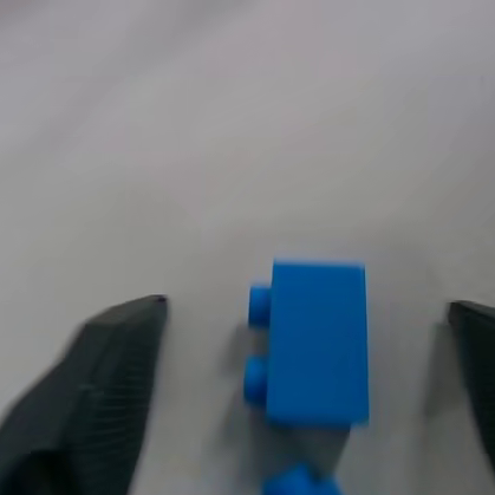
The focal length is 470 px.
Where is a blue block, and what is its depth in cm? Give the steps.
Position in the image: (308, 383)
Endpoints: (306, 264), (306, 425)
Size in the image = 425 - 264 = 161 px
Actual size ~ 3.0 cm
Depth = focal length * actual size / size in the image = 470 * 3.0 / 161 = 8.8 cm
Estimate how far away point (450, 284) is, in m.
0.105
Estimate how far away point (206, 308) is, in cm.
10.6
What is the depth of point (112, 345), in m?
0.073
